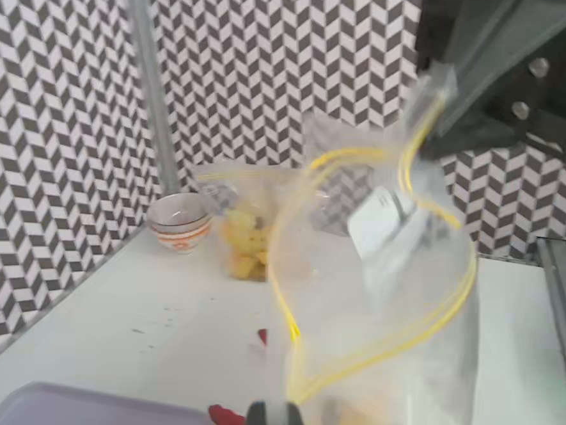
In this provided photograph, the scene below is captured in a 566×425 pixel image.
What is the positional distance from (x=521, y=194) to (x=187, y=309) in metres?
0.54

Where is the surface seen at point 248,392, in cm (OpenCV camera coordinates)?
(-4.2, 18.8, 50.9)

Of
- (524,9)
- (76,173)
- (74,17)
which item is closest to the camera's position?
(524,9)

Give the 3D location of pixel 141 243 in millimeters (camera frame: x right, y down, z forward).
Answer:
(-259, 52, 774)

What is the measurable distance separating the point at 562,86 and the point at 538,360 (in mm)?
428

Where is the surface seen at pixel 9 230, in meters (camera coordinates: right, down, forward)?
(-0.407, 0.026, 0.608)

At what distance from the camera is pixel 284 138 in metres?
0.82

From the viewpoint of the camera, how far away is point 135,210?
0.87 meters

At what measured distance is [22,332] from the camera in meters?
0.65

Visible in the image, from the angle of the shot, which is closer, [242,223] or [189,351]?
[189,351]

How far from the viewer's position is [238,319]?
607 millimetres

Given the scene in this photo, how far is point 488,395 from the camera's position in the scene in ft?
1.65

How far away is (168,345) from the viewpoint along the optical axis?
57.3cm

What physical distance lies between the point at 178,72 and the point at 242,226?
13.78 inches

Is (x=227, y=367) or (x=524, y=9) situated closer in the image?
(x=524, y=9)

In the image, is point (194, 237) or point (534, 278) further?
point (194, 237)

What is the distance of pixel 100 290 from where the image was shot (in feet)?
2.20

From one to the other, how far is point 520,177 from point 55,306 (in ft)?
2.51

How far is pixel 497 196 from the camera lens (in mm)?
730

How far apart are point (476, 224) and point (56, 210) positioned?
703mm

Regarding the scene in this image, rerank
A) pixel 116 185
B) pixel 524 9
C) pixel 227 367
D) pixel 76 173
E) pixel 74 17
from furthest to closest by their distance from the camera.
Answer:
pixel 116 185 > pixel 76 173 > pixel 74 17 > pixel 227 367 > pixel 524 9

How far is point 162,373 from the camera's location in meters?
0.54

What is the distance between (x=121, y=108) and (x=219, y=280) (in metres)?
0.37
